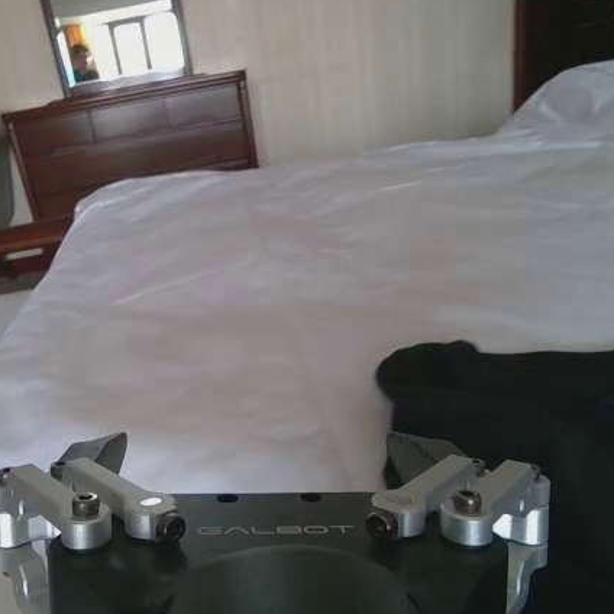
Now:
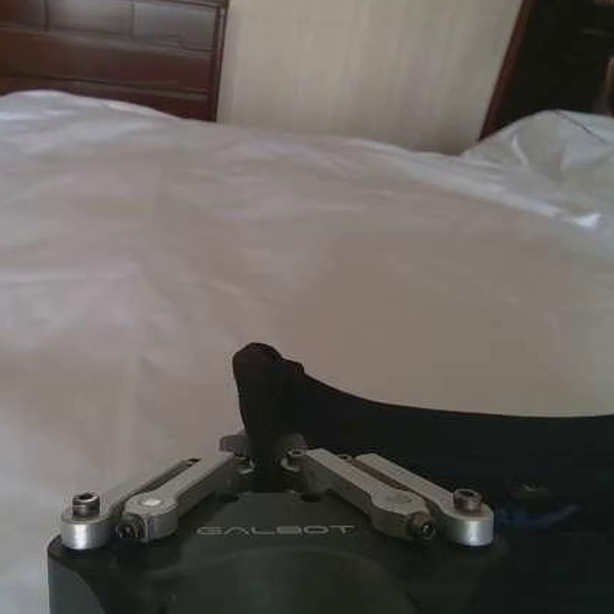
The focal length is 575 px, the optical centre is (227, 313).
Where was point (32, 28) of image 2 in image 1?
[84, 145]
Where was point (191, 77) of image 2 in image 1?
[228, 147]
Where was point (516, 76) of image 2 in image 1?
[530, 57]
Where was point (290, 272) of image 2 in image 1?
[377, 234]
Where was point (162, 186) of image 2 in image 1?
[250, 210]
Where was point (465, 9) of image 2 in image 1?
[461, 14]
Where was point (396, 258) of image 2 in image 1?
[461, 205]
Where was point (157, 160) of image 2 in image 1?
[236, 197]
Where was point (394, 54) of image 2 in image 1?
[406, 73]
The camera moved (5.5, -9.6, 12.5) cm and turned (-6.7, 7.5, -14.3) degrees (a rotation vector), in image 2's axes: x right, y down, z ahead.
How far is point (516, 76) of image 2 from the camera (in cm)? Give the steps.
In image 1: (530, 57)
Lens distortion: small
Without the rotation = (530, 57) rotated by (6.7, -7.5, 14.3) degrees = (513, 67)
Disparity in y = 67 - 76 = -9 px, too small to triangulate
Depth by eye ≈ 299.3 cm
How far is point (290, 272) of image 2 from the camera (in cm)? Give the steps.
In image 1: (377, 234)
Lens distortion: small
Without the rotation = (377, 234) rotated by (6.7, -7.5, 14.3) degrees = (324, 198)
Disparity in y = 198 - 272 = -74 px
Pixels from centre = 198 - 313 = -115 px
Depth = (focal length × move down - pixels from centre × move ahead) / disparity = (575 × (-9.6) - (-115) × 12.5) / (-74) = (-5520 - (-1437.5)) / (-74) = -4082.5 / (-74) = 55.2 cm
